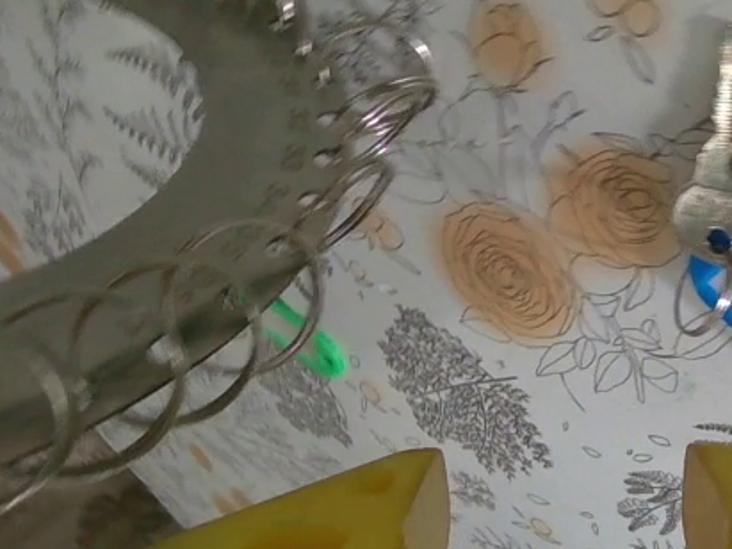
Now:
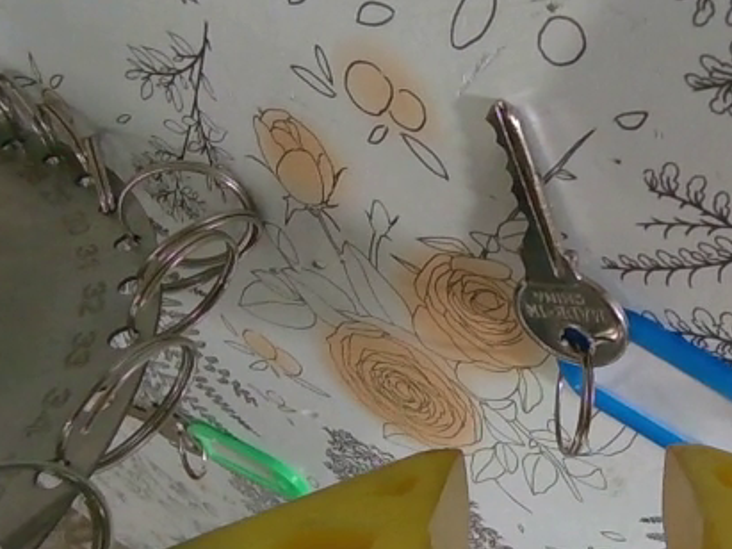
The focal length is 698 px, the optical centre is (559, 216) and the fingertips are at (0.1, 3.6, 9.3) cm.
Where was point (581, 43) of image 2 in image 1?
out of view
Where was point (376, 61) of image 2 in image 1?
out of view
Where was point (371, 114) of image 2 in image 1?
[601, 15]
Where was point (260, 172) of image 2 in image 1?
[457, 48]
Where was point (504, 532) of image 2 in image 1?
[545, 428]
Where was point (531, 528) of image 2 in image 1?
[576, 426]
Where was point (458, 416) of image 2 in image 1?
[553, 307]
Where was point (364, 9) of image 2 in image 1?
out of view
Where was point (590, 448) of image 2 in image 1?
[676, 350]
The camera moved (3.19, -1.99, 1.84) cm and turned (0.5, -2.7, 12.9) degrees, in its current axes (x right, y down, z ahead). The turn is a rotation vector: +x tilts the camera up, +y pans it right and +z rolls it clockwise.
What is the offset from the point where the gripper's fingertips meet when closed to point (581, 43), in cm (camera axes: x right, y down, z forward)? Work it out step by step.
In image 1: out of view, so can't triangulate
Estimated depth ≈ 7.7 cm
Right of the camera = (x - centre x) × depth / focal length = (581 - 559) × 7.7 / 698 = 0.2 cm
Down from the camera = (y - centre y) × depth / focal length = (43 - 216) × 7.7 / 698 = -1.9 cm
Offset = (right, down, depth) - fingertips = (0.2, -1.9, 7.7) - (0.1, 3.6, 9.3) = (0.1, -5.5, -1.6) cm
Between the fingers? no
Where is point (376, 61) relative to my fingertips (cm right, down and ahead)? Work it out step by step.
In image 1: out of view, so can't triangulate
Estimated depth ≈ 9.2 cm
Right of the camera = (x - centre x) × depth / focal length = (376 - 559) × 9.2 / 698 = -2.4 cm
Down from the camera = (y - centre y) × depth / focal length = (61 - 216) × 9.2 / 698 = -2.0 cm
Offset = (right, down, depth) - fingertips = (-2.4, -2.0, 9.2) - (0.1, 3.6, 9.3) = (-2.5, -5.6, -0.1) cm
Between the fingers? no
